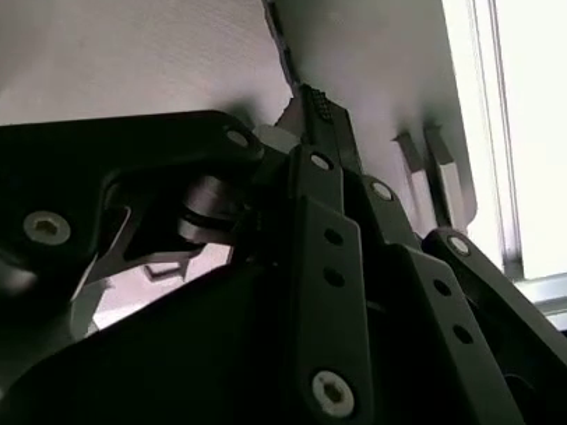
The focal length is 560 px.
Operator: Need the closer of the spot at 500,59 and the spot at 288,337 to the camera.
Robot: The spot at 288,337
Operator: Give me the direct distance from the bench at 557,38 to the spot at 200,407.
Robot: 17.7 centimeters
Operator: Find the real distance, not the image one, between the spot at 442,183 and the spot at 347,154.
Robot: 6.0 centimeters
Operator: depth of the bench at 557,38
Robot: 18.5 centimeters
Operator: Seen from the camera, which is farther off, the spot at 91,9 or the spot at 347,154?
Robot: The spot at 91,9
